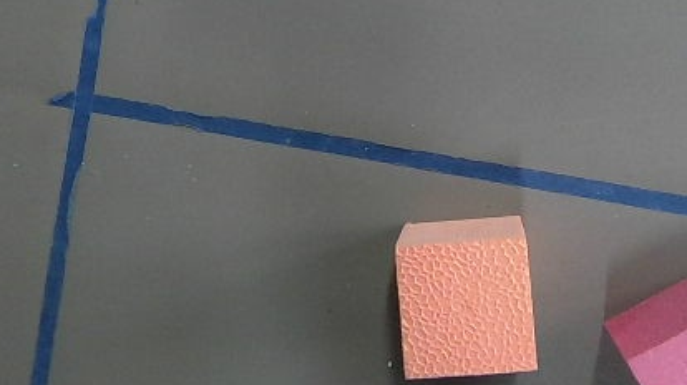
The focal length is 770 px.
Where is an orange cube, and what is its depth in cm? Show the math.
Pixel: (467, 319)
Endpoints: (398, 303), (529, 293)
Apparent size = √((529 − 398)² + (303 − 293)²) = 131 px
True size ≈ 5.8 cm
Depth = focal length × true size ÷ apparent size = 770 × 5.8 ÷ 131 = 34.1 cm
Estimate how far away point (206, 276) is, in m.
0.410
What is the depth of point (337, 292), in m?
0.406
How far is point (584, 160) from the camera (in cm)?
39.6
